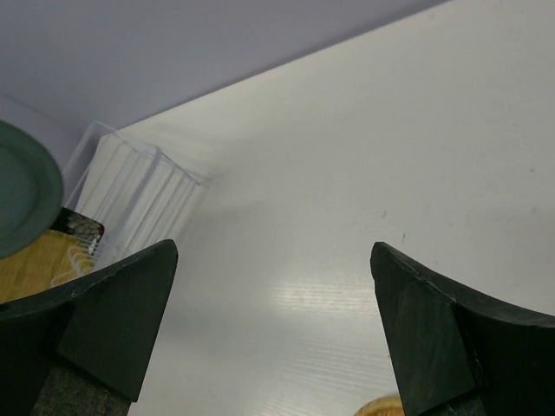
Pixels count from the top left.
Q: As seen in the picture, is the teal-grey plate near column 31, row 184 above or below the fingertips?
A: Above.
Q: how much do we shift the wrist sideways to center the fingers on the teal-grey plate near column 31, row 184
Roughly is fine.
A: Left by 33 centimeters.
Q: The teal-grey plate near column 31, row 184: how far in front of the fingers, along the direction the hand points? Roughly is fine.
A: ~22 centimeters.
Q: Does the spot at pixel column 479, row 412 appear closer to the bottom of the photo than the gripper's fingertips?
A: Yes.
